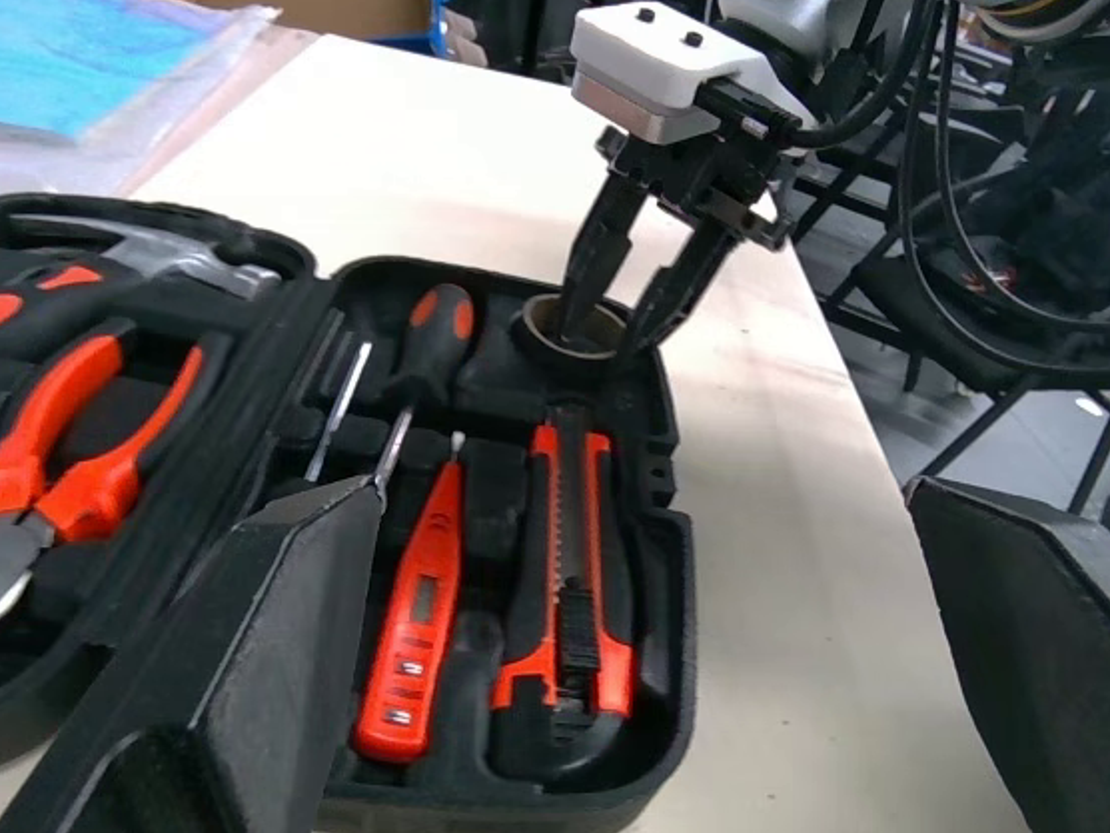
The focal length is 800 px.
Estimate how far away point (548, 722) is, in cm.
20.1
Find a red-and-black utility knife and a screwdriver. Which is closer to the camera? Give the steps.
Red-and-black utility knife: pixel (565, 682), depth ≈ 21.0 cm
Screwdriver: pixel (440, 322), depth ≈ 31.4 cm
Compare the depths: 21.0 < 31.4
Closer: red-and-black utility knife
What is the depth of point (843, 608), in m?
0.277
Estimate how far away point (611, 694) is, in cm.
20.5
